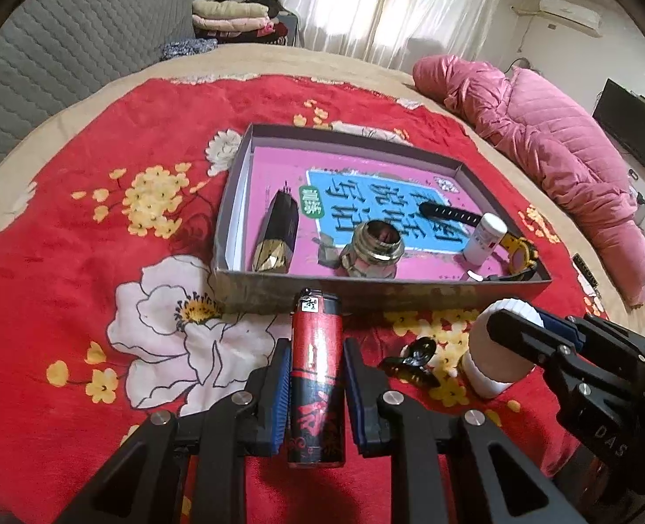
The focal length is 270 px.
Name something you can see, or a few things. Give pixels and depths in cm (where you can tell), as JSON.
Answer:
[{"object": "pink padded jacket", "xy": [542, 145]}, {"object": "yellow-black watch", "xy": [520, 251], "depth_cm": 22.2}, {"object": "grey shallow box", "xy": [379, 292], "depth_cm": 16.2}, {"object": "red-and-black cylinder", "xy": [315, 378], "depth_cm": 10.0}, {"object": "small white bottle", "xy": [485, 237], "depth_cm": 21.1}, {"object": "metal-necked jar", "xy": [372, 251], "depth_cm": 17.3}]

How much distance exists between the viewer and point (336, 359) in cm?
10.8

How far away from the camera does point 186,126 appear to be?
302mm

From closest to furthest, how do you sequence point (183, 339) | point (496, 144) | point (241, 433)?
point (241, 433) < point (183, 339) < point (496, 144)

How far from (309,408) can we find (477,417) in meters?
0.062

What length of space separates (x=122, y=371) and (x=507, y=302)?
22.2 cm

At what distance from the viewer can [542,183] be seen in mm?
578

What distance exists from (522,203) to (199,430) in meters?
0.565

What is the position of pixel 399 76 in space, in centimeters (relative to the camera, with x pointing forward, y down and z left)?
(119.9, -103.7, -42.6)

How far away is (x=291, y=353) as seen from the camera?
11.0 cm

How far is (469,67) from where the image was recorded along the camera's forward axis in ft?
2.378

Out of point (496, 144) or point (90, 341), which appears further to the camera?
point (496, 144)

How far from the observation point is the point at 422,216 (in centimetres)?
26.4

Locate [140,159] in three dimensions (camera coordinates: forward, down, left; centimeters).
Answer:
(22.9, -11.4, 19.7)

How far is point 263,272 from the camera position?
0.455ft

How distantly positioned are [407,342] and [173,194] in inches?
9.32

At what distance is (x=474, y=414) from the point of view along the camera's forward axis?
0.207 ft

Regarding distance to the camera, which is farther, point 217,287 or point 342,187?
point 342,187
